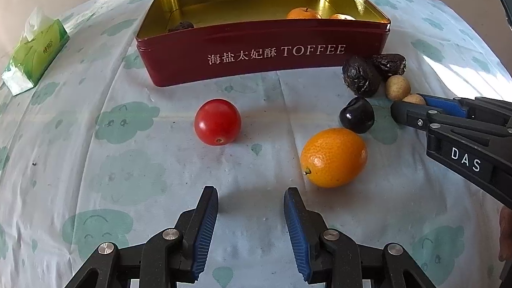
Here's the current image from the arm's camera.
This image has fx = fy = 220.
Query: On screen, relative to the red tomato at (217, 121), is the red toffee tin at (262, 61) up or down?
Result: up
Query: The red tomato at (217, 121): which way does the dark plum have to move to get there, right or left?
Result: left
Query: Is the width of the red tomato at (217, 121) smaller than 0.02 m?
Result: no
Query: To bring the dark plum over to the red toffee tin at (262, 61), does the robot need to move it down or up in the image?
Result: up
